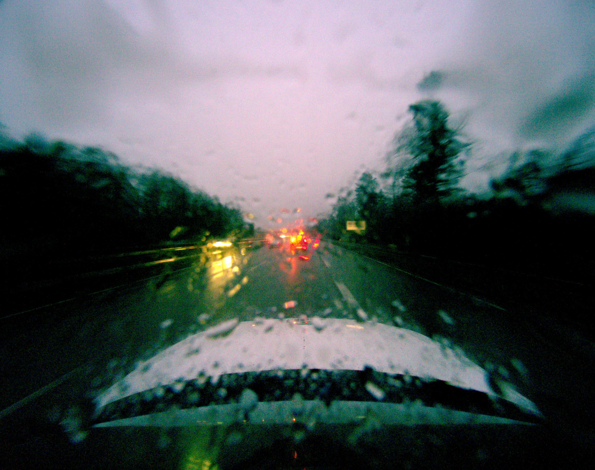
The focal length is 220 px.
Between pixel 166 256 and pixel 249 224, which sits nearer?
pixel 166 256

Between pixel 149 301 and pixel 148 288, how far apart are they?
152 centimetres

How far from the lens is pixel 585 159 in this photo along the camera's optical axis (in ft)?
35.7

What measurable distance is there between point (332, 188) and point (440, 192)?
60.4ft

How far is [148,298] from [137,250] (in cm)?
559

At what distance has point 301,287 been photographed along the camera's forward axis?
6.62 metres

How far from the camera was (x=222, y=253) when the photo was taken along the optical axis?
19.6 meters

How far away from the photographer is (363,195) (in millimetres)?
42200

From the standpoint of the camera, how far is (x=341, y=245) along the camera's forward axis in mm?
43333

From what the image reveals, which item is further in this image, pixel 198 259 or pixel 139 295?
pixel 198 259

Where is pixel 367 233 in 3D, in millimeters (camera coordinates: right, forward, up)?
(12575, 42592, 15)

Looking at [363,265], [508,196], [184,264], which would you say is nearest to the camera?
[184,264]

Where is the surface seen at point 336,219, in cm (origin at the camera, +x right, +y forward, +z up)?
(678, 4341, 273)

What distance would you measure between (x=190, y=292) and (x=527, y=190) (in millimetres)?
18257

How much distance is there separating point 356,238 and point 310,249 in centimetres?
2551

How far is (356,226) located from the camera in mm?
42903

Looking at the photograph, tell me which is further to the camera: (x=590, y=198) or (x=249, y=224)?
(x=249, y=224)

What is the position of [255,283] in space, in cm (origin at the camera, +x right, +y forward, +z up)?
(-151, 732, -161)

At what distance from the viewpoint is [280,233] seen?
28.5 meters

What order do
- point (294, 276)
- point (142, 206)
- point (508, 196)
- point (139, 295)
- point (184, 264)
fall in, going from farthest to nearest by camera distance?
point (142, 206) → point (508, 196) → point (184, 264) → point (294, 276) → point (139, 295)

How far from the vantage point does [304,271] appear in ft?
30.9

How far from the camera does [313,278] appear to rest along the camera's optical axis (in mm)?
7986

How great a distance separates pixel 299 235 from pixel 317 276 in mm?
11370
